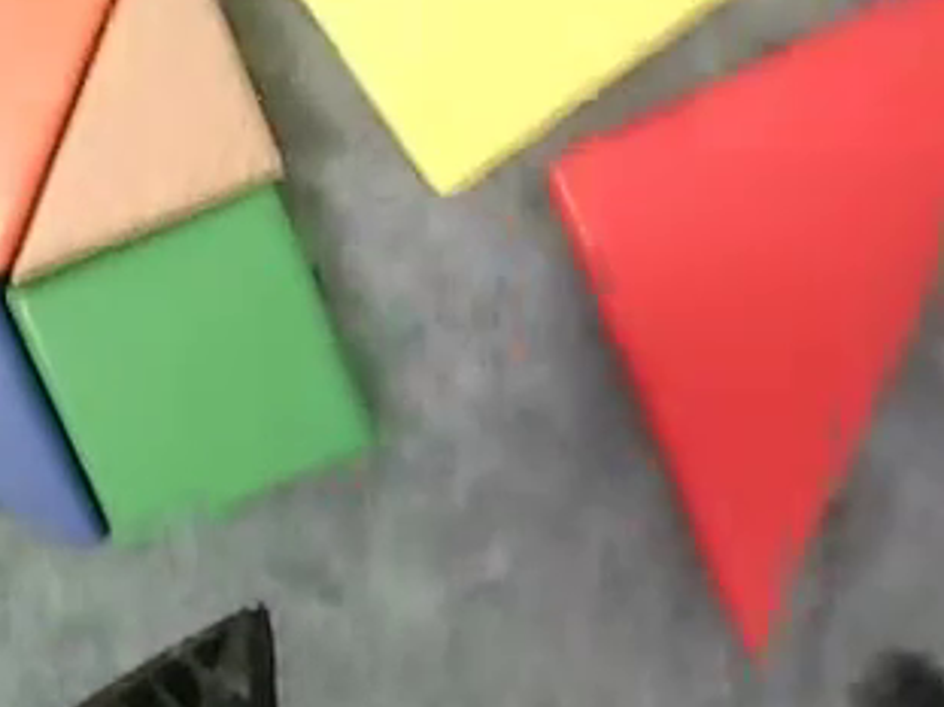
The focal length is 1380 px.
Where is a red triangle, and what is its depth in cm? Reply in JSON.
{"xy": [757, 226], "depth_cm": 17.7}
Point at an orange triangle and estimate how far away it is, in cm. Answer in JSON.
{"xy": [168, 135], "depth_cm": 16.5}
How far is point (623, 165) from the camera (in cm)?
17.4
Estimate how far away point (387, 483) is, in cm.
18.4
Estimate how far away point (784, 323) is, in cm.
18.0
